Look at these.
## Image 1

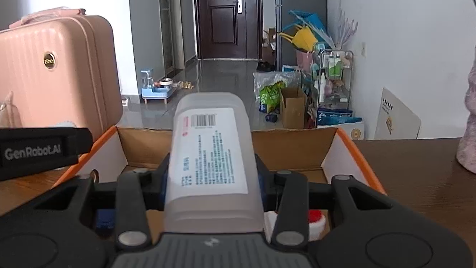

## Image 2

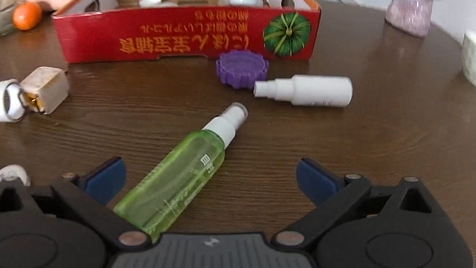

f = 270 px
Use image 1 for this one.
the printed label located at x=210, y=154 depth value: 11 centimeters
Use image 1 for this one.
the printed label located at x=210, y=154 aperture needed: 3 centimeters
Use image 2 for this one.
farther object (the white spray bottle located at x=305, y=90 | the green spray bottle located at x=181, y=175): The white spray bottle
